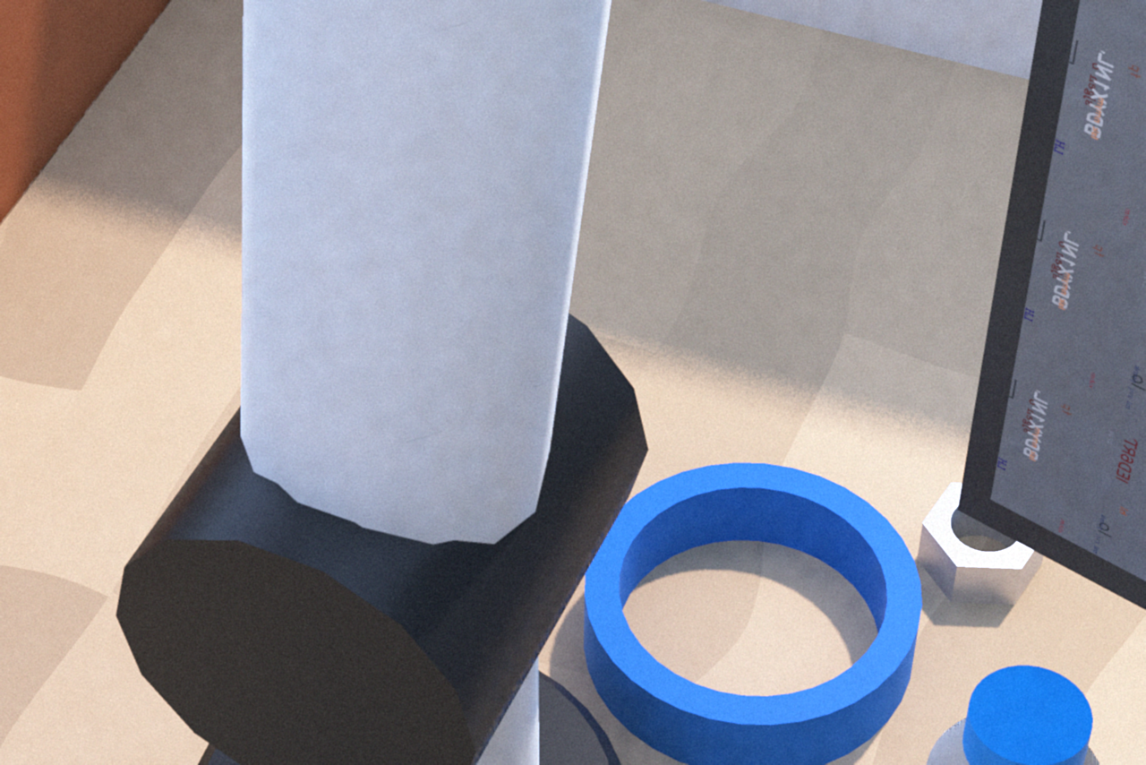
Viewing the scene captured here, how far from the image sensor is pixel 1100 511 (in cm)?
69.6

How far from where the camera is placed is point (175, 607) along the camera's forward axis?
0.606 metres

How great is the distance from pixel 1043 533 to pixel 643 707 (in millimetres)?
124

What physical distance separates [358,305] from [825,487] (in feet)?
0.992

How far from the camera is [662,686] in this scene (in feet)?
2.485

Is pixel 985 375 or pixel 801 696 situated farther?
pixel 801 696

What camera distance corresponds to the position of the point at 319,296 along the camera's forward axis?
21.08 inches

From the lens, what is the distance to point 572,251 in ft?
1.823

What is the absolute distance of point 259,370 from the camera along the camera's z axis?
569mm

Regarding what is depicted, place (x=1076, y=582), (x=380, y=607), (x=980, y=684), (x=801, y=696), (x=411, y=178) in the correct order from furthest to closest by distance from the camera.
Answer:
1. (x=1076, y=582)
2. (x=801, y=696)
3. (x=980, y=684)
4. (x=380, y=607)
5. (x=411, y=178)

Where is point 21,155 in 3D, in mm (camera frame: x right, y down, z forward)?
(-184, -76, 922)

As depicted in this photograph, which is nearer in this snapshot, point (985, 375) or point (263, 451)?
point (263, 451)

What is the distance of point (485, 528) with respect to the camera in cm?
59.2

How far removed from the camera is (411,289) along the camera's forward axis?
527 mm

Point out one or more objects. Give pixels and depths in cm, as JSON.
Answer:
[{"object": "nut", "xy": [969, 564], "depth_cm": 79.7}]

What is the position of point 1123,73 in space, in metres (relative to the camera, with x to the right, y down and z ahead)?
(0.121, -0.068, 0.605)

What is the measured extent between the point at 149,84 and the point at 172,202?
0.204 ft

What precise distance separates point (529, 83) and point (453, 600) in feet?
0.448
